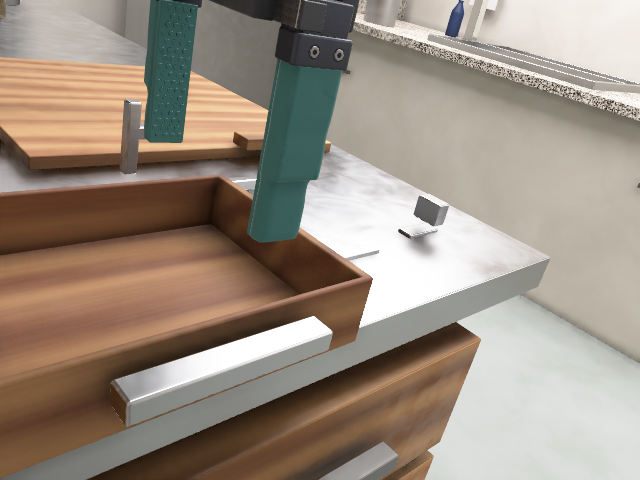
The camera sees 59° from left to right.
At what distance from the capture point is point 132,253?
0.417 metres

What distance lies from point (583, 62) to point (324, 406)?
317.6 cm

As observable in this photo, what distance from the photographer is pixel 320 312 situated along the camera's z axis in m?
0.345

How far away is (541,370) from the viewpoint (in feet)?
6.354

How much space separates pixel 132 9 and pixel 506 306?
8.715 ft

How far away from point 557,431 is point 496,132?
4.126 ft

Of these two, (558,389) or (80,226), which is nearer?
(80,226)

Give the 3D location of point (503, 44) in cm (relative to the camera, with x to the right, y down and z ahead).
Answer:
(108.9, -116.0, 337.1)

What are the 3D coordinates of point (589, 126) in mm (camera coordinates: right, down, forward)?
(1008, -425, 2125)

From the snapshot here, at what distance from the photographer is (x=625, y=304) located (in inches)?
83.65

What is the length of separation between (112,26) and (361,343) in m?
3.663

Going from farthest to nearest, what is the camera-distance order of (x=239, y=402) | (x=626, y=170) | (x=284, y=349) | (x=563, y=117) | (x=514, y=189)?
(x=514, y=189), (x=563, y=117), (x=626, y=170), (x=239, y=402), (x=284, y=349)

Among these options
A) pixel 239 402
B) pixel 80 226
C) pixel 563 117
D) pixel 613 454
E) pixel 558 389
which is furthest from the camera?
pixel 563 117

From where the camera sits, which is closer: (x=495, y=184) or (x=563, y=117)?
(x=563, y=117)

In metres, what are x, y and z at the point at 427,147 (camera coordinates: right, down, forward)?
(0.505, -0.435, 2.670)

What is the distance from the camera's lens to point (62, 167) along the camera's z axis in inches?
22.07

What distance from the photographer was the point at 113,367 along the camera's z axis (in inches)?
10.07

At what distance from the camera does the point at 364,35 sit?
9.345ft

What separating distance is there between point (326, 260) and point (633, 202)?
201.7 cm

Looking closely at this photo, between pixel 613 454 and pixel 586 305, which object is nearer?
pixel 613 454

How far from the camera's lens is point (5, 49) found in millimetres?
956

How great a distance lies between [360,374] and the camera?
470 millimetres

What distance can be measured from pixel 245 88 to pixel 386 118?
94.5 centimetres
